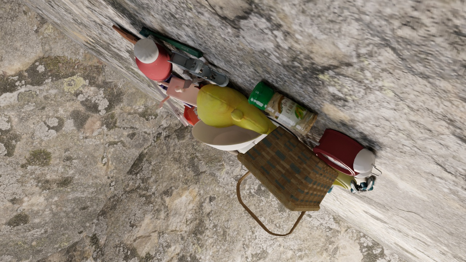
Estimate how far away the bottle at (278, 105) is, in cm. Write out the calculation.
Edges: (252, 90), (311, 127)
True size across the line of sight ≈ 11.3 cm
Size in pixels = √((311 − 252)² + (127 − 90)²) = 70 px
Focal length ≈ 330 px
Distance from the camera = focal length × true size ÷ size in pixels = 330 × 11.3 ÷ 70 = 53.3 cm
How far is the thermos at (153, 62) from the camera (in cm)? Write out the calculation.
Edges: (152, 40), (152, 80)
True size across the line of sight ≈ 8.7 cm
Size in pixels = 80 − 40 = 40 px
Distance from the camera = focal length × true size ÷ size in pixels = 330 × 8.7 ÷ 40 = 71.8 cm
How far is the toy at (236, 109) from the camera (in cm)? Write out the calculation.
Edges: (197, 112), (276, 126)
True size across the line of sight ≈ 17.1 cm
Size in pixels = √((276 − 197)² + (126 − 112)²) = 80 px
Distance from the camera = focal length × true size ÷ size in pixels = 330 × 17.1 ÷ 80 = 70.5 cm
